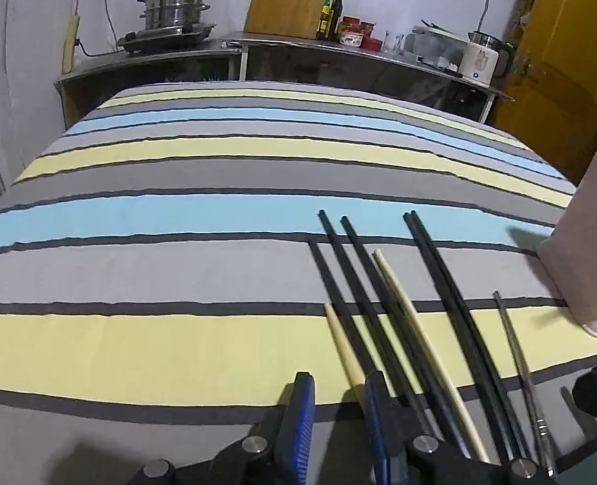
(1) Tell me the distance between the camera and the counter at (291, 41). Answer in centimeters.
Solution: 103.4 centimetres
(2) How far is the spot at pixel (321, 479) from me, looking through this camera? Answer in centimeters.
Solution: 9.3 centimetres
(3) how far away is the short wooden chopstick at (344, 347) from the camera in this shot
Answer in centimeters.
Solution: 13.8 centimetres
(4) What's the range from the camera to the spot at pixel (311, 163)? Answer in centimeters.
Solution: 26.8 centimetres
(5) Give me the depth of the spot at pixel (493, 43). Answer in centimeters.
Solution: 96.7 centimetres
